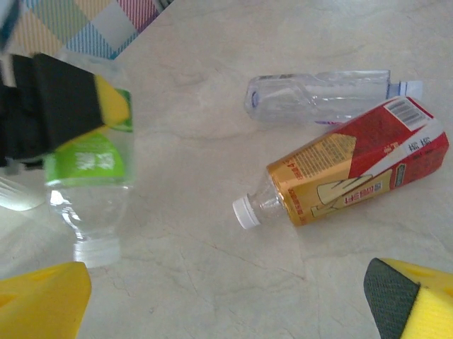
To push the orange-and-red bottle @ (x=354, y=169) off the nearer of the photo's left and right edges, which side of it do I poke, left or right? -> left
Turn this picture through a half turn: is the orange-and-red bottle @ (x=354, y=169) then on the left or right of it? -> left
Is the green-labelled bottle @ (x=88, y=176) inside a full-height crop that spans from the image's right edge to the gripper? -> no
